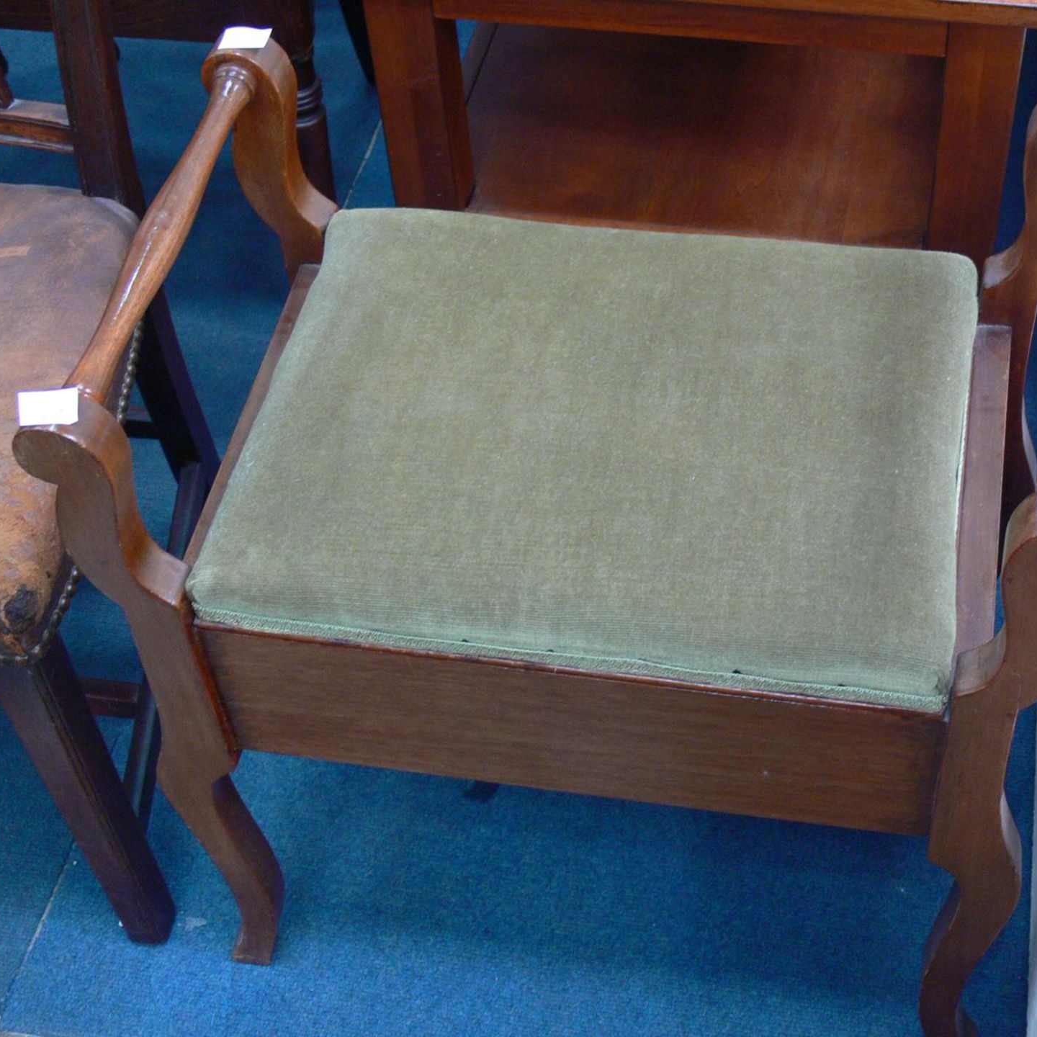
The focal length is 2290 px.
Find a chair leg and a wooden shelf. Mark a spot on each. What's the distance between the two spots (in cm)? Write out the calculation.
Chair leg: pixel (86, 787), depth ≈ 178.9 cm
Wooden shelf: pixel (704, 133), depth ≈ 214.8 cm
Offset across the image ≈ 75.9 cm
Depth offset = 214.8 − 178.9 = 35.9 cm
Straight-line distance = √(offset across the image² + depth offset²) = √(75.9² + 35.9²) = 84.0 cm
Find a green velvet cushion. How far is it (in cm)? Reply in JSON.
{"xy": [610, 458], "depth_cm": 160.4}
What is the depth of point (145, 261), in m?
1.548
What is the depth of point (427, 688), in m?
1.615
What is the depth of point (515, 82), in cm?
223.4
